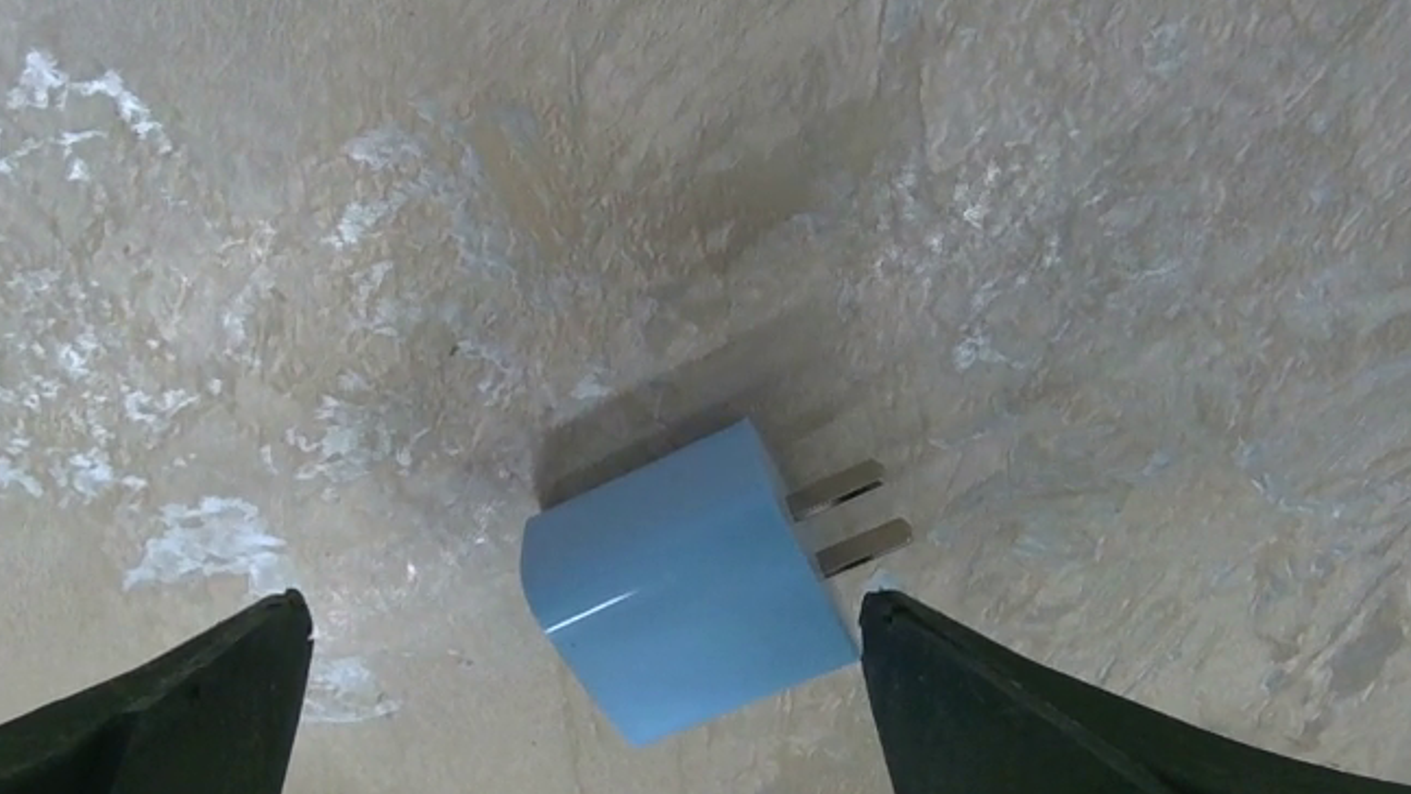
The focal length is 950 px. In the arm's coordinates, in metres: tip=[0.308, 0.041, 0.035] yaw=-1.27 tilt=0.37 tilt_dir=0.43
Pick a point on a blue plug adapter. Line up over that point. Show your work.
Blue plug adapter: pixel (681, 581)
Spot straight below the gripper: (585, 632)
Gap right in the picture ≈ 0.014 m
Gap up in the picture ≈ 0.010 m
Picture right, in the arm's axes = (cos(yaw), sin(yaw)) = (cos(-1.27), sin(-1.27)) = (0.296, -0.955)
Picture up, in the arm's axes = (-sin(yaw), cos(yaw)) = (0.955, 0.296)
Move = gap right × picture right + gap up × picture up = 0.014 × (0.296, -0.955) + 0.010 × (0.955, 0.296) = (0.014, -0.010) m
Target = tip + move = (0.308, 0.041) + (0.014, -0.010) = (0.322, 0.031) m
Length of the move = √(0.014² + (-0.010)²) = 0.017 m
Lined up before moving (within 0.02 m)? 0.017 < 0.02, so yes
